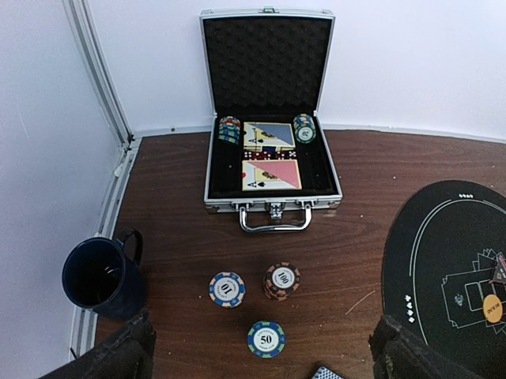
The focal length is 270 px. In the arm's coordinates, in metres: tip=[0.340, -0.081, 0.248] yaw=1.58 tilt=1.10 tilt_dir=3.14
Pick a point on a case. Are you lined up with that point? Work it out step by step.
Case: at (267, 53)
Spot straight below the gripper: (257, 363)
Offset right in the image: about 0.009 m
Offset up in the image: about 0.411 m
Image right, in the arm's axes = (cos(yaw), sin(yaw)) = (cos(1.58), sin(1.58)) = (-0.009, 1.000)
Image up, in the arm's axes = (-sin(yaw), cos(yaw)) = (-1.000, -0.009)
Move = offset right * image right + offset up * image up = 0.009 * (-0.009, 1.000) + 0.411 * (-1.000, -0.009) = (-0.411, 0.005) m
Goal = tip + move = (0.340, -0.081) + (-0.411, 0.005) = (-0.071, -0.076) m
Length of the move = sqrt((-0.411)^2 + 0.005^2) = 0.411 m
Lined up (within 0.02 m)? 0.411 >= 0.02, so no
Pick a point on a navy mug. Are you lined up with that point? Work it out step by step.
Navy mug: at (103, 282)
Spot straight below the gripper: (257, 363)
Offset right in the image: about -0.220 m
Offset up in the image: about 0.087 m
Image right, in the arm's axes = (cos(yaw), sin(yaw)) = (cos(1.58), sin(1.58)) = (-0.009, 1.000)
Image up, in the arm's axes = (-sin(yaw), cos(yaw)) = (-1.000, -0.009)
Move = offset right * image right + offset up * image up = -0.220 * (-0.009, 1.000) + 0.087 * (-1.000, -0.009) = (-0.085, -0.221) m
Goal = tip + move = (0.340, -0.081) + (-0.085, -0.221) = (0.255, -0.302) m
Length of the move = sqrt((-0.085)^2 + (-0.221)^2) = 0.237 m
Lined up (within 0.02 m)? 0.237 >= 0.02, so no
